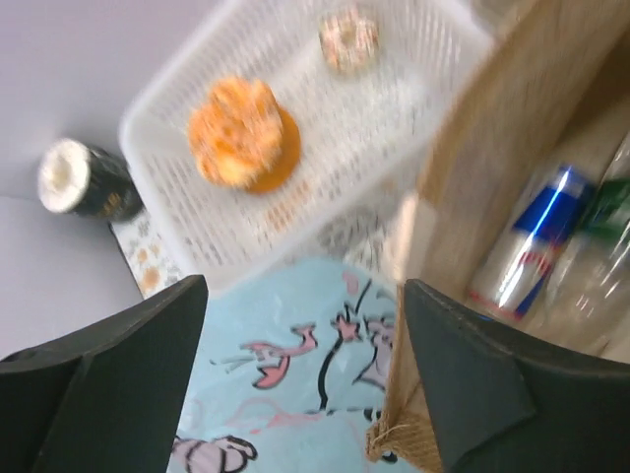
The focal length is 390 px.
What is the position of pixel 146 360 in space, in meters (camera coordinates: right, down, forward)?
(-0.041, 0.030, 0.097)

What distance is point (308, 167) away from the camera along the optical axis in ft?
1.508

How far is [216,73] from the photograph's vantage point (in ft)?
1.465

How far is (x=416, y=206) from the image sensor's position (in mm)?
156

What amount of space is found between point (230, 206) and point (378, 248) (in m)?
0.196

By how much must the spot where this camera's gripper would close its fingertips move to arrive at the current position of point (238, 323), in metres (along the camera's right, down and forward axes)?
(-0.057, 0.053, 0.179)

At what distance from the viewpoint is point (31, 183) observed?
0.553 m

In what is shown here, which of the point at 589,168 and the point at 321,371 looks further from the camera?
the point at 589,168

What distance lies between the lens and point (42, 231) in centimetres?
55.1

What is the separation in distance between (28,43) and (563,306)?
0.600 metres

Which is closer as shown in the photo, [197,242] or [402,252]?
[402,252]

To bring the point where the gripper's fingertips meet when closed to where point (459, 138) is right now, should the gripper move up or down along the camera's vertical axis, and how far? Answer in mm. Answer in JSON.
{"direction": "up", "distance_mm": 61}

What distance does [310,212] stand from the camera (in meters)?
0.454

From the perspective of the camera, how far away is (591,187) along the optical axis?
32.0cm

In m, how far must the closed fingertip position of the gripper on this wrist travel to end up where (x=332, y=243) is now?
0.294

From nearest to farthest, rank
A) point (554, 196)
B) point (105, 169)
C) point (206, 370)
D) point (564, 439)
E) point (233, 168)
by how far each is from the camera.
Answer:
point (564, 439)
point (206, 370)
point (554, 196)
point (233, 168)
point (105, 169)

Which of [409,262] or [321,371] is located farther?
[321,371]

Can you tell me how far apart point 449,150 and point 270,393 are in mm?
203

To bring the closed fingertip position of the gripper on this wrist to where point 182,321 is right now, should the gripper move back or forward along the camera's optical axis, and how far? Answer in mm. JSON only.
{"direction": "back", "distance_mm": 24}

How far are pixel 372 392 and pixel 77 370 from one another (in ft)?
0.838

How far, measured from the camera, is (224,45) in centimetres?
42.7

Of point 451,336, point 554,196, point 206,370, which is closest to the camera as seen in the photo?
point 451,336

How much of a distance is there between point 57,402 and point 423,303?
10.1 centimetres

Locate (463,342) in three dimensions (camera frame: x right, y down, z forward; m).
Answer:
(0.038, 0.025, 0.095)

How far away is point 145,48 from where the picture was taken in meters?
0.485

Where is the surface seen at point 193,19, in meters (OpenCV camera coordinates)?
(-0.145, -0.281, 0.486)

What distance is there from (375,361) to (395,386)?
0.160m
